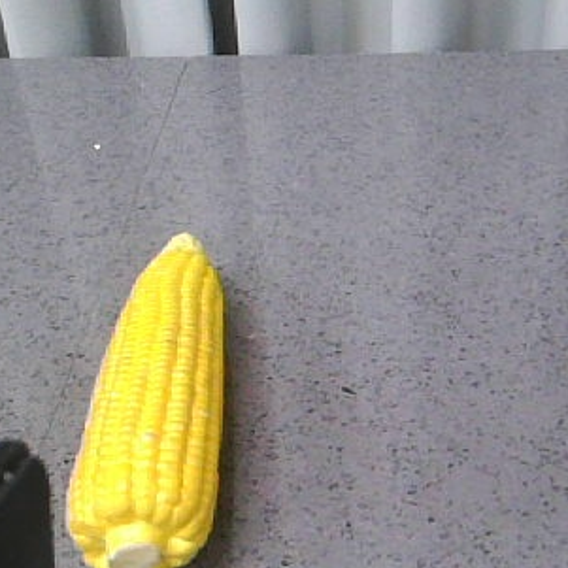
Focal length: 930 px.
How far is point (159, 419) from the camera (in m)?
0.319
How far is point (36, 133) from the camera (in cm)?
59.9
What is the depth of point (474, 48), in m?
0.712
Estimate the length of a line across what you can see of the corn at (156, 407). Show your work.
True size ≈ 4.7 cm
Endpoints: (93, 399), (222, 417)
Apparent size = sqrt((222 - 93)^2 + (417 - 399)^2) = 130 px
